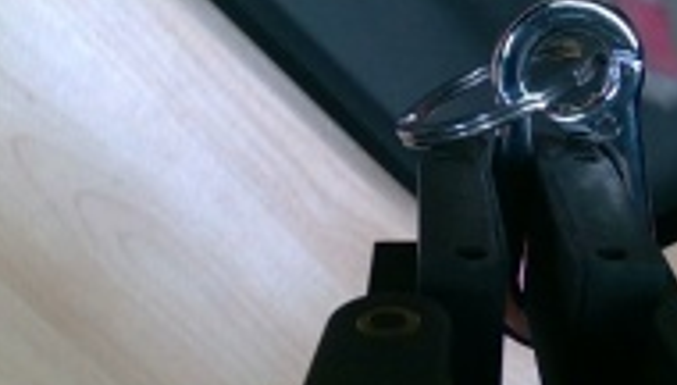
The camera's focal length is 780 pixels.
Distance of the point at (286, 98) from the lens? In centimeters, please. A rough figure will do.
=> 28 cm.
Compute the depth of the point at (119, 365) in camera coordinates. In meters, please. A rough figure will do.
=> 0.31 m.
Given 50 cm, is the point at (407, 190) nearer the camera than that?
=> Yep.
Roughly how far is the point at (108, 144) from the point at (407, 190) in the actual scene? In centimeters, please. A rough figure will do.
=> 11 cm.
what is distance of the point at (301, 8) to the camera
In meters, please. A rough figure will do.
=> 0.27 m.
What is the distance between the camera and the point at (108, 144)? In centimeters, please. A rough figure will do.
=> 29 cm.
